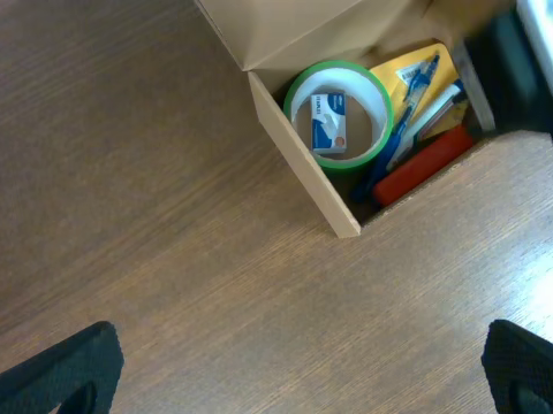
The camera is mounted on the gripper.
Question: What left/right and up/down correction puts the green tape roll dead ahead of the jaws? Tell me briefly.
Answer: 24 millimeters right and 34 millimeters up, roughly.

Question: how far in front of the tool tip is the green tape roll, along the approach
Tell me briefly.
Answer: 260 millimeters ahead.

